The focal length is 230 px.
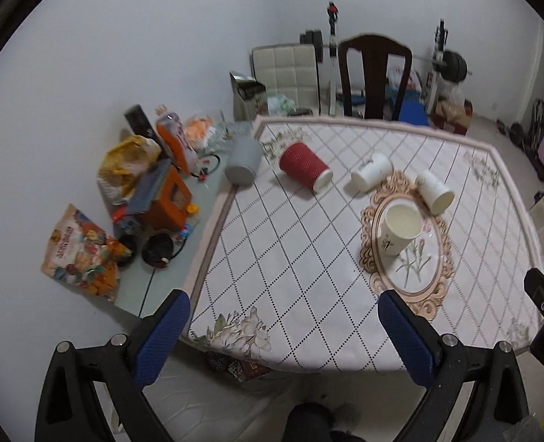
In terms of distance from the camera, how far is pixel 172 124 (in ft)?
1.660

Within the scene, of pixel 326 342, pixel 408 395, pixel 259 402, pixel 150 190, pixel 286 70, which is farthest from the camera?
pixel 286 70

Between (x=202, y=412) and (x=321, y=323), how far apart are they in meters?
0.362

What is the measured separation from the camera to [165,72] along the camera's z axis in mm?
577

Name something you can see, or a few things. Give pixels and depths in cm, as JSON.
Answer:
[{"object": "white paper cup", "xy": [400, 231], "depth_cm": 33.9}, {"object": "quilted patterned tablecloth", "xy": [280, 269], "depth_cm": 42.9}]

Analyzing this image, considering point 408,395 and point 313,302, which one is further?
point 408,395

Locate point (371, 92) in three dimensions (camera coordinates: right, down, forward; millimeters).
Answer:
(539, -716, 1042)

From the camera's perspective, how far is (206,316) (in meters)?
0.399

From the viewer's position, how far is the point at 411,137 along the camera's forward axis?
23.11 inches

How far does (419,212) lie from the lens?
442mm

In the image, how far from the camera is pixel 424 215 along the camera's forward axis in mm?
435

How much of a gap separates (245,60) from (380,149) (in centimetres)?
102.7

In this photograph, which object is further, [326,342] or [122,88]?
[122,88]

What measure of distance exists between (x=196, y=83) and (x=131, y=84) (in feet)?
1.123

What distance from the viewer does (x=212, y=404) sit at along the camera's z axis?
16.49 inches

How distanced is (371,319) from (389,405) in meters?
0.834

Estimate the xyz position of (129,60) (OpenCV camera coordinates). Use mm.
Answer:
(-398, -442, 425)

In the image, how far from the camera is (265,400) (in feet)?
1.617
